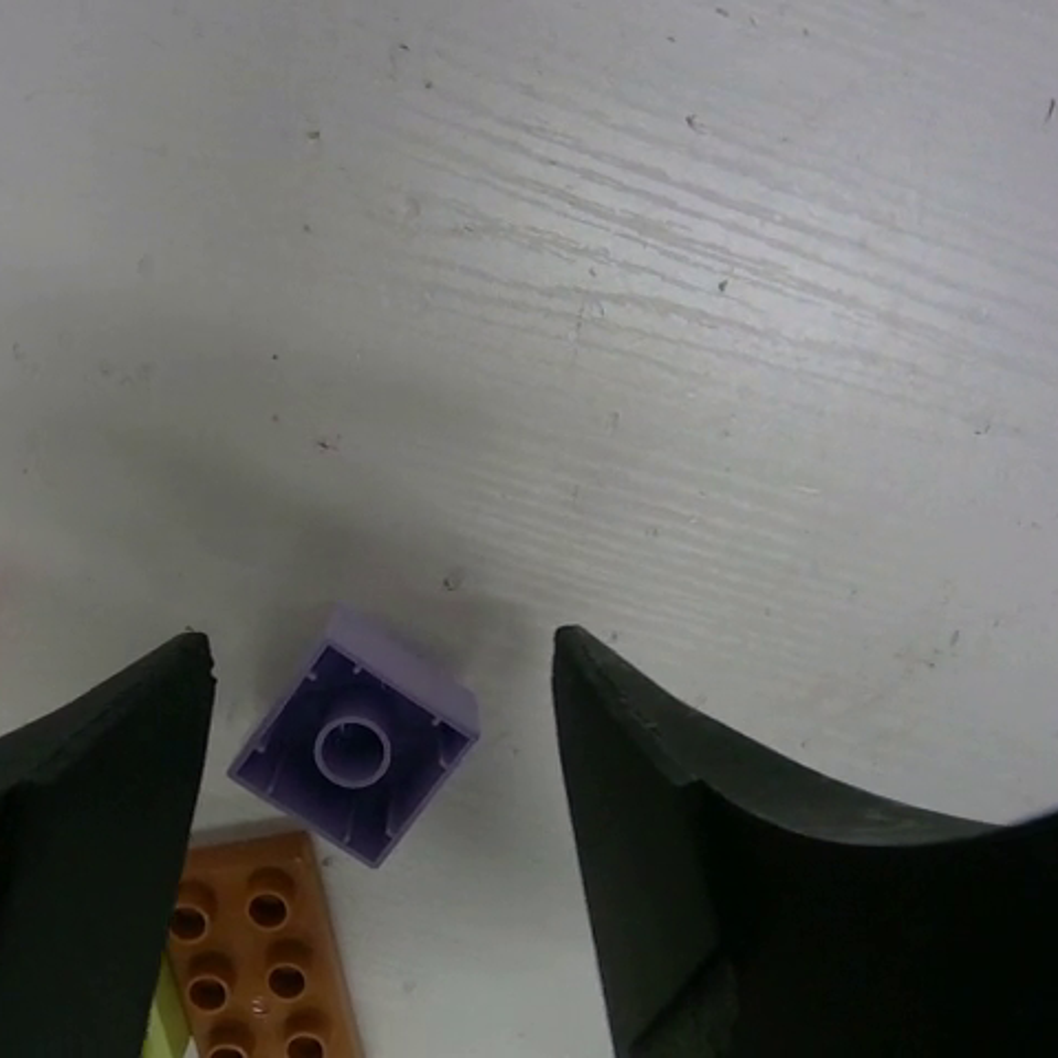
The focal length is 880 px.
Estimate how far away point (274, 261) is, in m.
0.153
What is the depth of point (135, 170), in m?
0.150
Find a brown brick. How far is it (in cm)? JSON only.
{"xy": [267, 946], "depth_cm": 17.1}
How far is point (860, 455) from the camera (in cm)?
15.8
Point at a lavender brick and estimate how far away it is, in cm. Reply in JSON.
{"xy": [355, 739], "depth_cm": 15.4}
